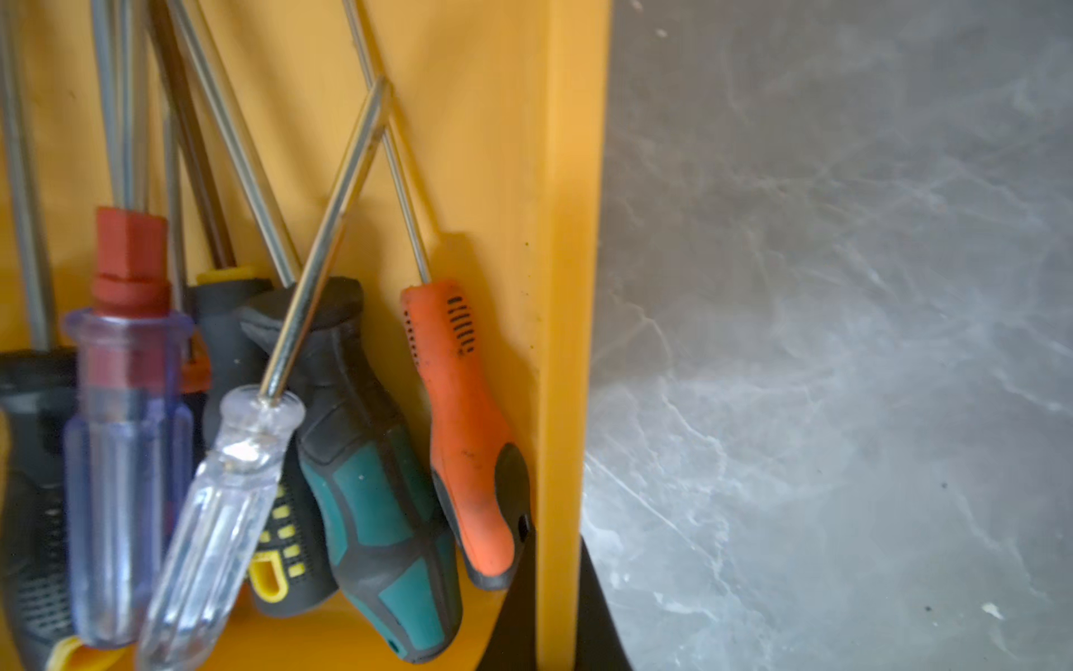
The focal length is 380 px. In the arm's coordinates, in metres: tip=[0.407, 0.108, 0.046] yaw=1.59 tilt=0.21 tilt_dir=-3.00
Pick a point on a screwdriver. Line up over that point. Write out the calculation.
Screwdriver: pixel (478, 462)
Going straight down, the gripper lands at: (547, 455)
Gap right in the picture ≈ -0.019 m
Gap up in the picture ≈ 0.015 m
Picture right, in the arm's axes = (cos(yaw), sin(yaw)) = (cos(1.59), sin(1.59)) = (-0.019, 1.000)
Picture up, in the arm's axes = (-sin(yaw), cos(yaw)) = (-1.000, -0.019)
Move = gap right · picture right + gap up · picture up = -0.019 · (-0.019, 1.000) + 0.015 · (-1.000, -0.019) = (-0.015, -0.019) m
Goal = tip + move = (0.407, 0.108) + (-0.015, -0.019) = (0.392, 0.089) m
Length of the move = √((-0.015)² + (-0.019)²) = 0.024 m
Lined up already (within 0.02 m)? 0.024 ≥ 0.02, so no
